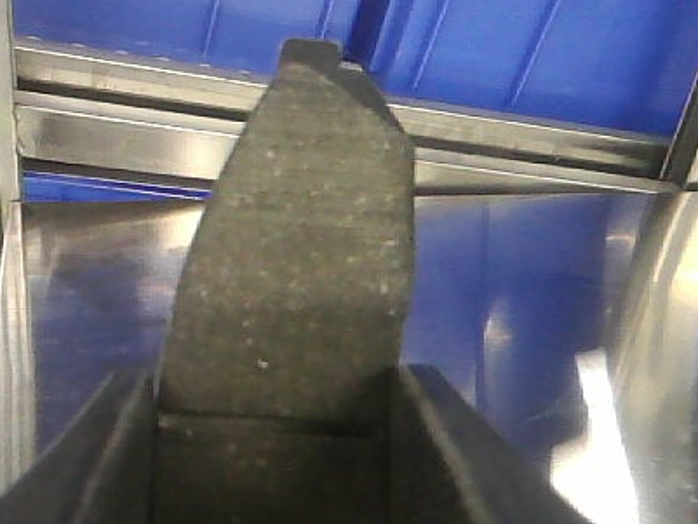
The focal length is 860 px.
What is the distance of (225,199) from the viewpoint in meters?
0.120

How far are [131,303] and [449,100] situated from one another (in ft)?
1.268

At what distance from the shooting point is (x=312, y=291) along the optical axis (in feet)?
0.396

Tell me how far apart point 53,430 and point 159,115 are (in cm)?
28.0

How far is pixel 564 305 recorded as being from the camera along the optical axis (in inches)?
23.87

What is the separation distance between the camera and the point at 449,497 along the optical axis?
92 millimetres

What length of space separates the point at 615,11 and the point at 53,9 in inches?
19.17

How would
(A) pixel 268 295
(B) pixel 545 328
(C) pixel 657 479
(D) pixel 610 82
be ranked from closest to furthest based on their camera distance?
(A) pixel 268 295
(C) pixel 657 479
(B) pixel 545 328
(D) pixel 610 82

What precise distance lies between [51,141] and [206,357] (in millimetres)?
537

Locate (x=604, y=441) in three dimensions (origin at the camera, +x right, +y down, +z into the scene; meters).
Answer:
(0.138, 0.097, 0.494)

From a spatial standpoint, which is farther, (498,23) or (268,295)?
(498,23)

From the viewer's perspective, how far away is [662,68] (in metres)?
0.822

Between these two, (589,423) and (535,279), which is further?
(535,279)

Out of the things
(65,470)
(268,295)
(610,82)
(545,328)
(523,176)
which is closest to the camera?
(65,470)

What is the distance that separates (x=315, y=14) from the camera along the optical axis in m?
0.745

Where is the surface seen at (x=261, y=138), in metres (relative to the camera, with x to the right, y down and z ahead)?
(-0.012, -0.018, 0.121)

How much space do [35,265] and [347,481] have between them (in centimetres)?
47.5

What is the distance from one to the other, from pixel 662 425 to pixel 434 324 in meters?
0.140

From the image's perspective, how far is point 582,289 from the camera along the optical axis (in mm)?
628

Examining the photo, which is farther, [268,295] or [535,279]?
[535,279]

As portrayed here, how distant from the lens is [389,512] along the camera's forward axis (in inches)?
4.83

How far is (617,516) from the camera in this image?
449 millimetres

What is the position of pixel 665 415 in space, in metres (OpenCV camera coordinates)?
(0.181, 0.087, 0.523)
